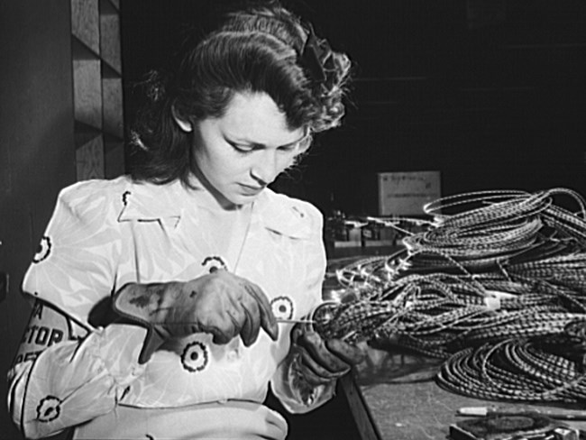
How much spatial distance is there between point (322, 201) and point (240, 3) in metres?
0.36

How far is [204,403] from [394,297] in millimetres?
383

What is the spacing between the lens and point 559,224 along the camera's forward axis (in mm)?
1581

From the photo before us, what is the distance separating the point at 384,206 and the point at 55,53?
0.62 meters

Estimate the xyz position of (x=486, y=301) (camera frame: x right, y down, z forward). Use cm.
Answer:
(35, 15, 153)

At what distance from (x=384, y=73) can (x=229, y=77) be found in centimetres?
30

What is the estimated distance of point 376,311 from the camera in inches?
57.1

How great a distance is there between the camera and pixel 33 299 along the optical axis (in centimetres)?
133

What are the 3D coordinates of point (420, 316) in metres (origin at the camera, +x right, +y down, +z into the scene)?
(0.23, 0.17, 1.49)

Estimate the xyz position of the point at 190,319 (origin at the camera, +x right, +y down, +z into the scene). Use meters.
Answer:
(-0.16, 0.16, 1.32)

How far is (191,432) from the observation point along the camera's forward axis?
136 centimetres

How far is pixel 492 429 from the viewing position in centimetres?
129

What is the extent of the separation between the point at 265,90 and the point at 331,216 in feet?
0.84

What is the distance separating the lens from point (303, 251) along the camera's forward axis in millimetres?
1440

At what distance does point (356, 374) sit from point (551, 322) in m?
0.36

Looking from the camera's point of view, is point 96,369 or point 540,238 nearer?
point 96,369

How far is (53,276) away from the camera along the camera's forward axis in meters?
1.33

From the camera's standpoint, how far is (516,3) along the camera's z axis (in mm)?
1553

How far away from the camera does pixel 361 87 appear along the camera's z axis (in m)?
1.45
